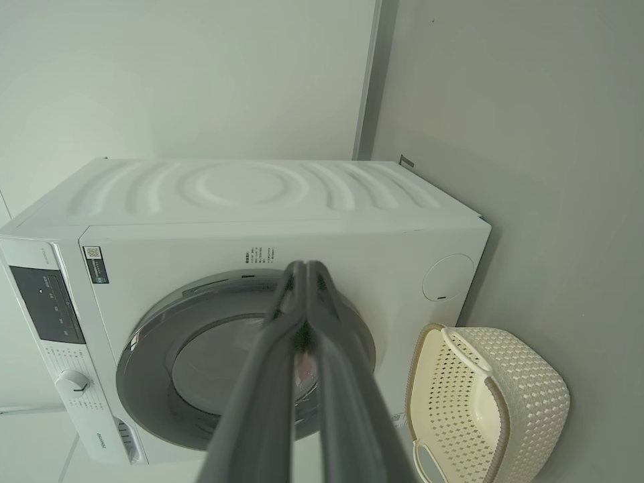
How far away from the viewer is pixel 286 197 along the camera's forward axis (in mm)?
595

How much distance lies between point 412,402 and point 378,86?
33.38 inches

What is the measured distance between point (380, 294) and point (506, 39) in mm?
502

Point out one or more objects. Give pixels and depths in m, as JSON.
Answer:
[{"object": "machine", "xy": [268, 196], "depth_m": 0.584}]

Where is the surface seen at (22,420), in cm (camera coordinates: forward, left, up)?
(120.1, 120.7, -73.0)

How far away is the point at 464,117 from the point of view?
27.86 inches

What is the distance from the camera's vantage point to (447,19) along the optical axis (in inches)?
29.75

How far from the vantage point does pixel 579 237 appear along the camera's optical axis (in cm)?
47.3

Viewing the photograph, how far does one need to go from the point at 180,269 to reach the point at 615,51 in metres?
0.63

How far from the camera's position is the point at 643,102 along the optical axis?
39.6 centimetres

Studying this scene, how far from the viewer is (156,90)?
0.80 metres

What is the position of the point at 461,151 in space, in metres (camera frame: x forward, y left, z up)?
(0.714, -0.291, 0.188)

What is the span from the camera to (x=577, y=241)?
475 mm

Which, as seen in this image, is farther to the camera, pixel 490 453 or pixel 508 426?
pixel 490 453

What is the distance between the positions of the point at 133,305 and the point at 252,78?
26.13 inches

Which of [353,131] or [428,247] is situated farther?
[353,131]

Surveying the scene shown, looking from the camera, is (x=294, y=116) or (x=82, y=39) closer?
(x=82, y=39)

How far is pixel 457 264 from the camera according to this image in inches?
22.75
